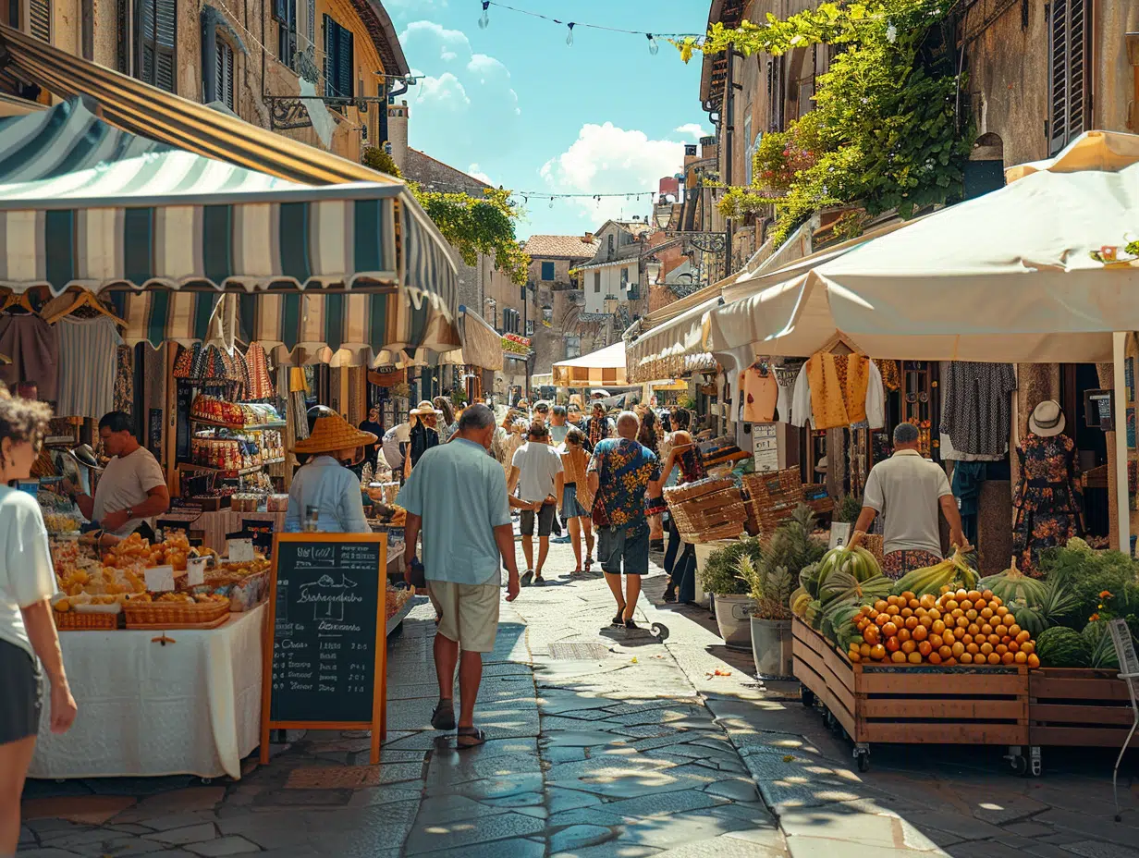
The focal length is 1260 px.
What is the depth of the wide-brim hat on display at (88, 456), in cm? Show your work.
Endpoints: (83, 443), (95, 469)
Real span ≈ 21.4 cm
Span in the image = √((95 - 83)² + (469 - 443)²) = 29 px
Depth = focal length × real span / span in the image = 1260 × 21.4 / 29 = 929.8 cm
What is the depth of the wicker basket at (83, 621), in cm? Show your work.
Endpoints: (55, 620), (119, 620)
Real span ≈ 29.5 cm
Span in the image = 119 - 55 = 64 px
Depth = focal length × real span / span in the image = 1260 × 29.5 / 64 = 580.8 cm
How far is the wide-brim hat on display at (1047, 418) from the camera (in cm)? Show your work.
Endpoints: (1028, 420), (1065, 420)
Real span ≈ 28.2 cm
Span in the image = 1065 - 1028 = 37 px
Depth = focal length × real span / span in the image = 1260 × 28.2 / 37 = 960.3 cm
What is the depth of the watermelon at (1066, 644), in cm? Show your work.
Endpoints: (1035, 647), (1089, 647)
Real span ≈ 26.0 cm
Span in the image = 1089 - 1035 = 54 px
Depth = focal length × real span / span in the image = 1260 × 26.0 / 54 = 606.7 cm
